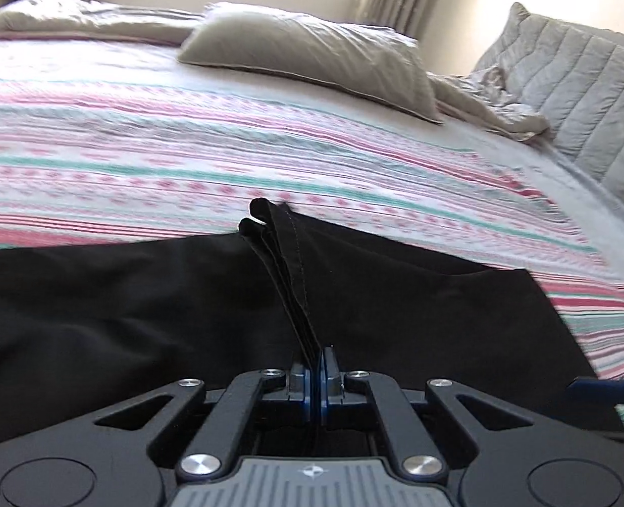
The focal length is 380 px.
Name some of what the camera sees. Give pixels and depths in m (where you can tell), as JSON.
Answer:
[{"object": "crumpled grey blanket", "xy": [490, 105]}, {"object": "grey pillow", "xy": [314, 59], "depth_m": 0.787}, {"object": "striped bedspread", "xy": [171, 145], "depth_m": 0.379}]

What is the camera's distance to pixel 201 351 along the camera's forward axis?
0.167 meters

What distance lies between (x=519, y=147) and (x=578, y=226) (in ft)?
1.773

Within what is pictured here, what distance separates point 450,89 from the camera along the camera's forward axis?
1.117 meters

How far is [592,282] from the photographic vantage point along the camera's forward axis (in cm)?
44.8

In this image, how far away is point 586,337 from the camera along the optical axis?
1.062ft

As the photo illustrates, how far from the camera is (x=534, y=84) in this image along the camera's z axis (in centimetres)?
127.5

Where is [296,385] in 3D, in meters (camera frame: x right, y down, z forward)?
(-0.004, 0.038, 0.104)

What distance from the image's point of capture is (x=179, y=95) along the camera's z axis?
1.726 ft

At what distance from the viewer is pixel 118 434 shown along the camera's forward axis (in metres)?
0.064

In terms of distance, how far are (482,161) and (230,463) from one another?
2.653 ft

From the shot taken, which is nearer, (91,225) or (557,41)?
(91,225)

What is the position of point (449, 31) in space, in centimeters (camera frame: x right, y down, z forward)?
(87.4, -143.3, 199.9)

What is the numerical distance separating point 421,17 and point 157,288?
268.6 centimetres

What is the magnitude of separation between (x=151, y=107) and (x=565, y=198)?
93.4cm

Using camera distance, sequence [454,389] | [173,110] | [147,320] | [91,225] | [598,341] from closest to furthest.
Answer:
[454,389] < [147,320] < [91,225] < [598,341] < [173,110]

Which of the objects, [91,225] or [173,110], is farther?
[173,110]

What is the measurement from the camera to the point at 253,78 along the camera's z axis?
72.6 centimetres
